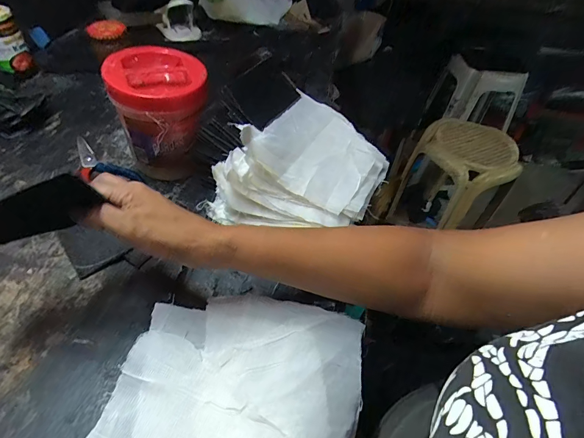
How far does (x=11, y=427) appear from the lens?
292 mm

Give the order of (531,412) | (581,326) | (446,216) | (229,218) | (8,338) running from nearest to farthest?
(531,412)
(581,326)
(8,338)
(229,218)
(446,216)

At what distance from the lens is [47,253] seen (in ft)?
1.339

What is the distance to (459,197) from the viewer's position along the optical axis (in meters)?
1.224

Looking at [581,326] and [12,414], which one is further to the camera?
[12,414]

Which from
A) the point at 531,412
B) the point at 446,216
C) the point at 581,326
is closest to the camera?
the point at 531,412

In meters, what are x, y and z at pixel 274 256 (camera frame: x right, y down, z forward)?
(-0.016, 0.034, 0.324)

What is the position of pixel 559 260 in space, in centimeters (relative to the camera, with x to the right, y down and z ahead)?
(17.9, 2.8, 24.0)

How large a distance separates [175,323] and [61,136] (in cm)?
39.0

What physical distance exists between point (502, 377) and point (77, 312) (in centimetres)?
37.3

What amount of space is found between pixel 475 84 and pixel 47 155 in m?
1.380

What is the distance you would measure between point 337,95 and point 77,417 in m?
1.311

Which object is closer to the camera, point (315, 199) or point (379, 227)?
point (379, 227)

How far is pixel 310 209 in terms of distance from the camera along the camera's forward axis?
0.458 meters

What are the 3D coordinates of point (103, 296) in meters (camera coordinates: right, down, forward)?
(-0.199, 0.082, 0.379)

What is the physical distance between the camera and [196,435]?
11.57 inches

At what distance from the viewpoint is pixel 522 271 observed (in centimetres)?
26.3

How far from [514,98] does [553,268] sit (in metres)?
1.667

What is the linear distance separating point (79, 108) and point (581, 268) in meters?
0.703

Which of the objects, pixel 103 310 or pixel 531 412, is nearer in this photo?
pixel 531 412

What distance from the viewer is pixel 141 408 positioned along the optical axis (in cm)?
30.4

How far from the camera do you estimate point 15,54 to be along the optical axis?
62.2 centimetres

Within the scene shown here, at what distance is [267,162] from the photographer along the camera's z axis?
435mm
